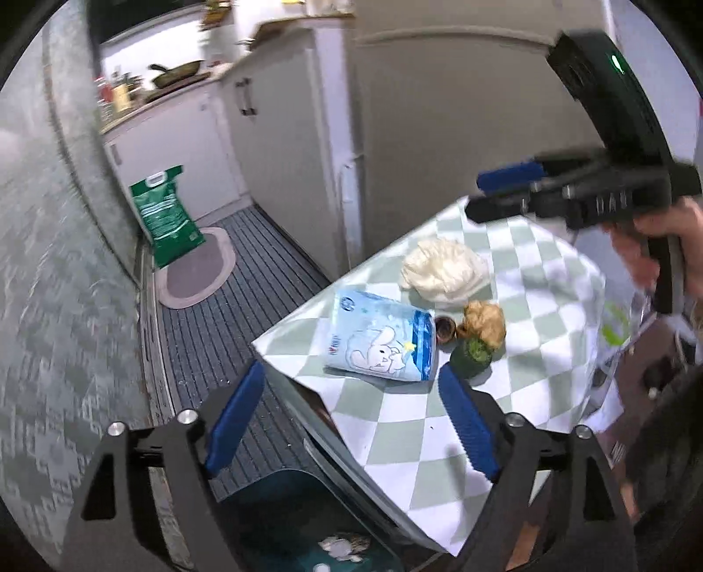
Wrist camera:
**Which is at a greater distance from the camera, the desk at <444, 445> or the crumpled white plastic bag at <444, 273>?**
the crumpled white plastic bag

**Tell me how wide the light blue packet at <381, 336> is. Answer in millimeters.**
74 mm

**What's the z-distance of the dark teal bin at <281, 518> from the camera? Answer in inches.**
13.3 in

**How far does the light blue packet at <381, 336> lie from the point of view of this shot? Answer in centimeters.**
18.2 cm

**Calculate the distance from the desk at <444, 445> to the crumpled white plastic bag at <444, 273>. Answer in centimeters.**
13.4 cm

